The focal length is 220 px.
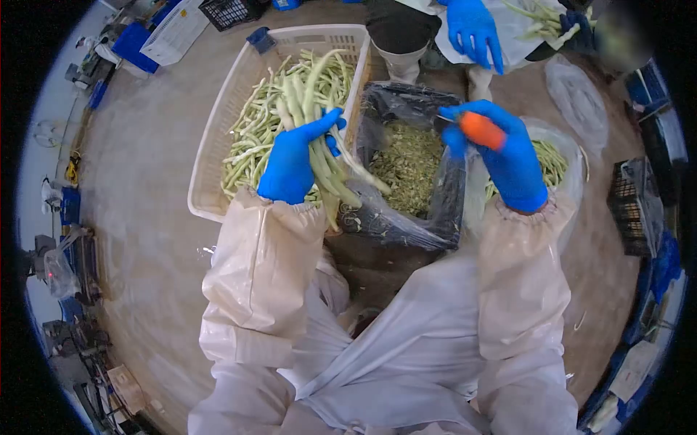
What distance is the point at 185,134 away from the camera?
1086 millimetres

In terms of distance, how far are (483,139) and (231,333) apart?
34.8cm

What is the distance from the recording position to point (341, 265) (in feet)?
2.47

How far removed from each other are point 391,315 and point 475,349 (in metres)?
0.17

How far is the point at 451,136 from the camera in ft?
0.64

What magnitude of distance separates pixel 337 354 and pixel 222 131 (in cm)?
62.5

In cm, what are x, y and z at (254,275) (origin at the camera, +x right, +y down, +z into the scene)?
(-11.1, 6.2, 22.2)

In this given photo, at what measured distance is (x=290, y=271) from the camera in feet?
0.81

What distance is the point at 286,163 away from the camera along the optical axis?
0.23 metres

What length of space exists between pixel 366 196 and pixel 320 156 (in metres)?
0.25

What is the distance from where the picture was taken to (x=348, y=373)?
0.32 m

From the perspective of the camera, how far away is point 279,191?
232 mm

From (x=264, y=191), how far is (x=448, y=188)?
18.75 inches

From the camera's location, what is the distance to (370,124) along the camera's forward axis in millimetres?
553

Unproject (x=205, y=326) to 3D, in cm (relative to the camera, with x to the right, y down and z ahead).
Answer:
(-18.7, 13.4, 20.8)

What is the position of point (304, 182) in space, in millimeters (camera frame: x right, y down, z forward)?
(-60, -45, 259)

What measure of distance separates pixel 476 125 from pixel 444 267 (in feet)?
0.97

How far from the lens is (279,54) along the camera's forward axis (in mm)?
550
